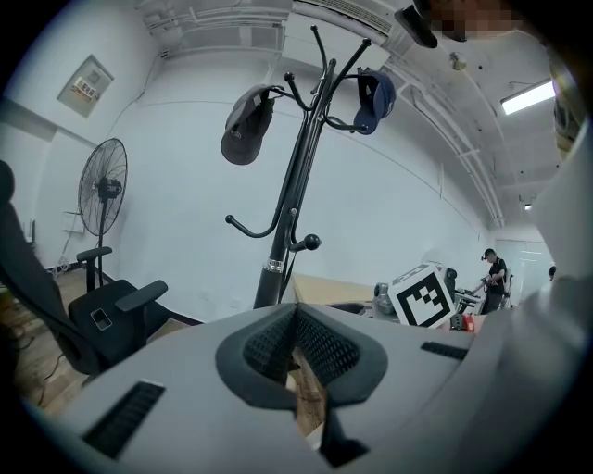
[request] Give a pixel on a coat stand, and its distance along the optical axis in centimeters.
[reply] (291, 200), 29.5 centimetres
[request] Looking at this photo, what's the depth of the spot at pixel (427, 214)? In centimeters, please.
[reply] 154.6
